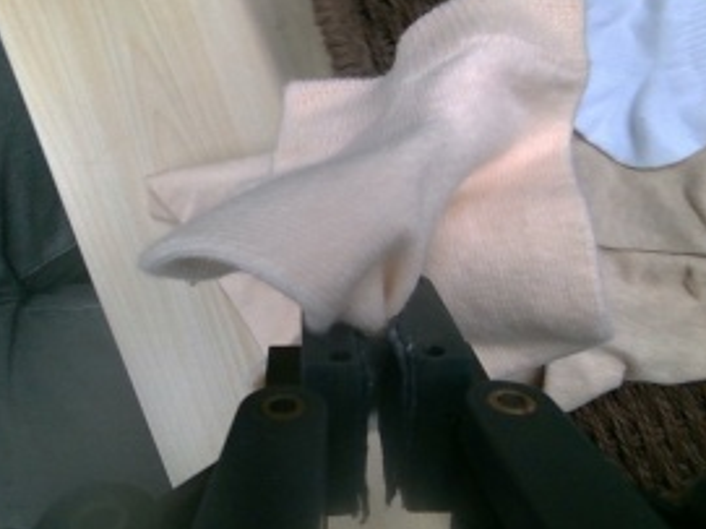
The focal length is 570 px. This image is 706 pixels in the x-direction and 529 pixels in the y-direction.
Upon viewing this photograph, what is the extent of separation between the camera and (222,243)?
8.7 centimetres

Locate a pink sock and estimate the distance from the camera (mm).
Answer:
(412, 191), 100 mm

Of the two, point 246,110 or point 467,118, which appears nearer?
point 467,118

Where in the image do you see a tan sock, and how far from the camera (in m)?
(699, 243), 0.267 m

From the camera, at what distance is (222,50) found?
0.304m

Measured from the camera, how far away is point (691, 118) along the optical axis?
270 millimetres

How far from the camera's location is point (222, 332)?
0.310m

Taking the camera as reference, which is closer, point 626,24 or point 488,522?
point 488,522

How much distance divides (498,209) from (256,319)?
0.203 m

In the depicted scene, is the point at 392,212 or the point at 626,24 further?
the point at 626,24

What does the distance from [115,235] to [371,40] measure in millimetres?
174

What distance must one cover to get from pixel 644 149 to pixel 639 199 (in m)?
0.023

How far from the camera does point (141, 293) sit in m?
0.311

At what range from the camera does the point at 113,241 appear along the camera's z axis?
1.018 ft

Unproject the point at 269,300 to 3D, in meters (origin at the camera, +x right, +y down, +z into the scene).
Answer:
(-0.046, 0.020, 0.307)

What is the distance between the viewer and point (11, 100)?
39.0 centimetres

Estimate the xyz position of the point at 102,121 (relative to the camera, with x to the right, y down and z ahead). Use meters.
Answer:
(-0.140, -0.080, 0.307)

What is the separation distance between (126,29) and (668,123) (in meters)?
0.278

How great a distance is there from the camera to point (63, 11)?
30.5 centimetres
